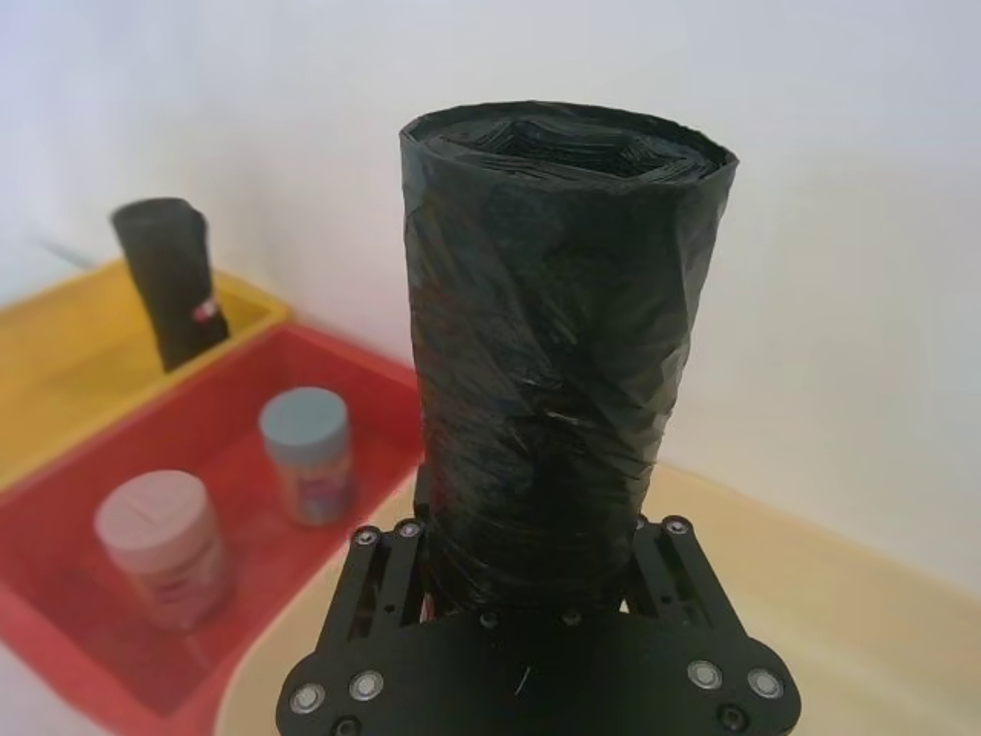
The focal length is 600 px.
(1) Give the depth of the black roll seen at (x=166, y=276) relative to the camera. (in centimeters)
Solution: Approximately 38.4 cm.
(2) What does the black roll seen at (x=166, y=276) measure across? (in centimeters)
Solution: Approximately 4.6 cm.
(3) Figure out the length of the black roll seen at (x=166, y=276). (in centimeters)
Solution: Approximately 10.5 cm.
